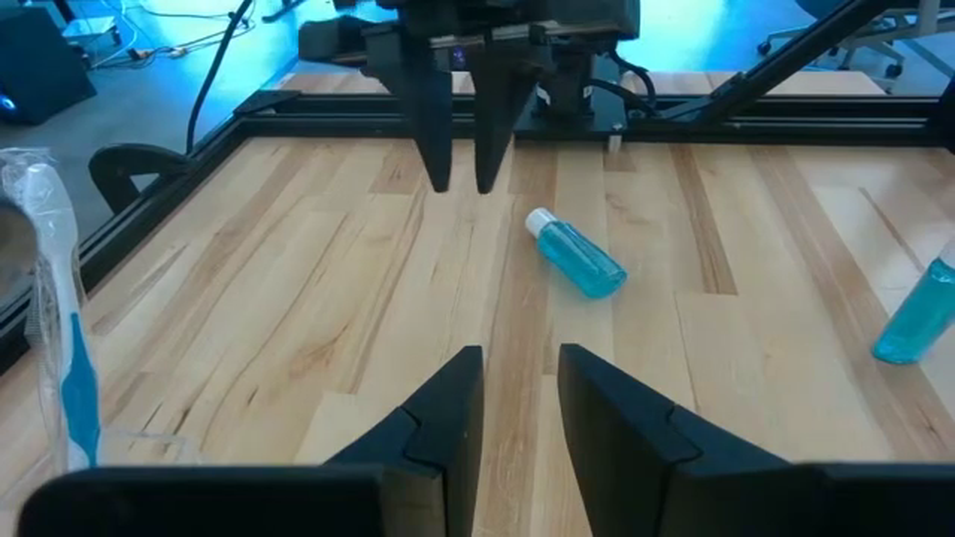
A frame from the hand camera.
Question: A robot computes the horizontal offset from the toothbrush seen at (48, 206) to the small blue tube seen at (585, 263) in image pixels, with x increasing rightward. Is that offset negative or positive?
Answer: positive

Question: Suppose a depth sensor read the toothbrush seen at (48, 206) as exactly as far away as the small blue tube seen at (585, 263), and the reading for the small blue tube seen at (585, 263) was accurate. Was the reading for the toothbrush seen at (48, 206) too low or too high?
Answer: too high

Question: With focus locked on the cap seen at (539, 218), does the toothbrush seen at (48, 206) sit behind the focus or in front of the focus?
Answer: in front of the focus

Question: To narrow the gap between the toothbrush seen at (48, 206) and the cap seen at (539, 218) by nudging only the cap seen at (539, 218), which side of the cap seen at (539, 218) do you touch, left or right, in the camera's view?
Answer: right

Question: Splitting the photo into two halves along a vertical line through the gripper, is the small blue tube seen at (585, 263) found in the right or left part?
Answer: right

